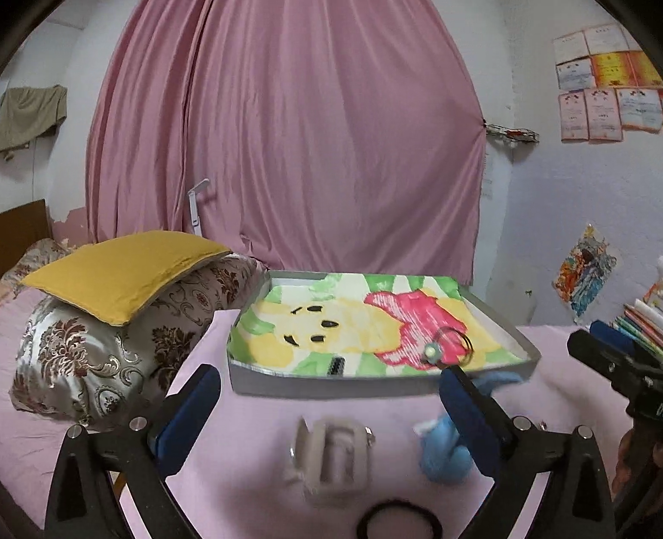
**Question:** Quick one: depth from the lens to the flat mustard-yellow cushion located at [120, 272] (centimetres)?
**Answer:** 40.3

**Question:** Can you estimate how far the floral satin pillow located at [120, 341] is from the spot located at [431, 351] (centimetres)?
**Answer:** 52.8

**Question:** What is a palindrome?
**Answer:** A palindrome is a word or phrase that reads the same forwards and backwards, such as "level".

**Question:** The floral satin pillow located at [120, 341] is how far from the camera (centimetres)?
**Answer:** 37.3

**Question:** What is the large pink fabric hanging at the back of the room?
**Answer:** A curtain

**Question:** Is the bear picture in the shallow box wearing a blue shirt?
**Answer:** No, the bear's shirt is pinkish red.

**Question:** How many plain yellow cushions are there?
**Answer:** One

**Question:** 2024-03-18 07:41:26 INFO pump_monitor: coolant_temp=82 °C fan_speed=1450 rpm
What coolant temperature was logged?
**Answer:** 82 °C

